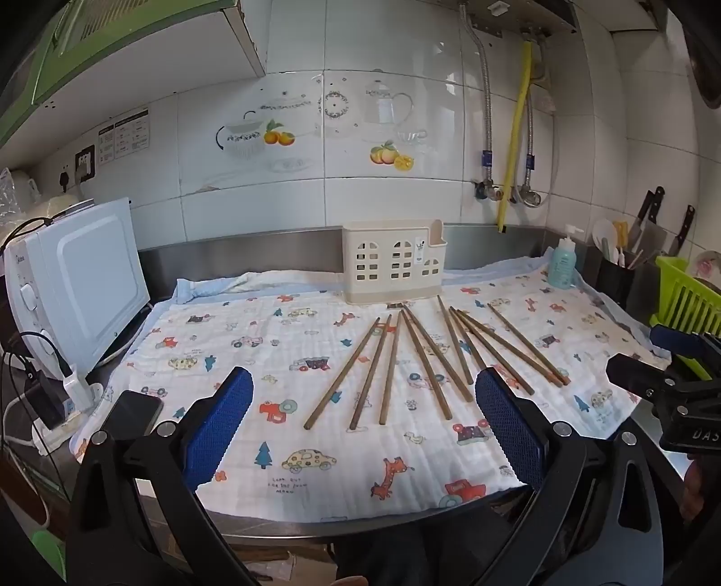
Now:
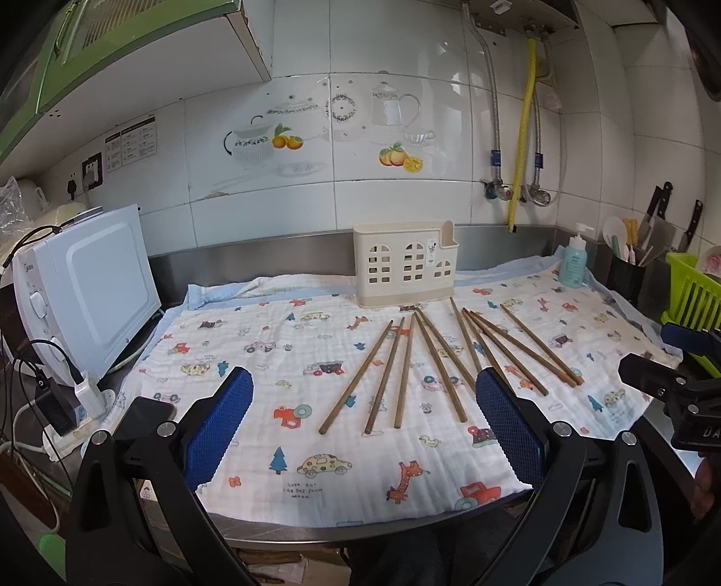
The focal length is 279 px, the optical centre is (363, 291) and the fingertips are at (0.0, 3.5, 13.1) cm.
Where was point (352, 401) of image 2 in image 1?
[337, 397]
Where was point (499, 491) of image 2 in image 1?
[483, 489]
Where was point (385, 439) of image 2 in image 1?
[370, 435]
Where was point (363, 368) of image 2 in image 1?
[349, 364]
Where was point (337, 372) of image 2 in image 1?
[323, 368]
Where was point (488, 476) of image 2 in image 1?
[473, 474]
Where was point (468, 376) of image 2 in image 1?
[454, 374]
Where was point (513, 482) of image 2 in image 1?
[498, 481]
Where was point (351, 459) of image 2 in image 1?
[336, 455]
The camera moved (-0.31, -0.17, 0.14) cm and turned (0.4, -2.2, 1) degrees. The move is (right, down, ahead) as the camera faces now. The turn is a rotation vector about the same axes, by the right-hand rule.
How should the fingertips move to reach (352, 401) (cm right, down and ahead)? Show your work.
Same point in image 1: (337, 397)
Lens distortion: small
With the camera's turn undone = (337, 397) rotated by (-0.4, 2.2, -1) degrees = (350, 399)
Disparity in x = 350 - 352 = -2 px, too small to triangulate
Estimated depth ~ 30.6 cm
Right of the camera ~ -1.3 cm
Down from the camera ~ 12.8 cm
From the fingertips = (right, down, depth) - fingertips = (-1.3, 12.8, 30.6) - (0.0, 3.5, 13.1) = (-1.3, 9.3, 17.5) cm
Would closing now pinch that exact spot? no
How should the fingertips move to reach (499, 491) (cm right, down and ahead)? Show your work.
Same point in image 1: (483, 489)
Lens distortion: too large to triangulate
Estimated depth ~ 17.9 cm
Right of the camera ~ 12.1 cm
Down from the camera ~ 17.9 cm
From the fingertips = (right, down, depth) - fingertips = (12.1, 17.9, 17.9) - (0.0, 3.5, 13.1) = (12.1, 14.4, 4.8) cm
Would closing now pinch that exact spot? no
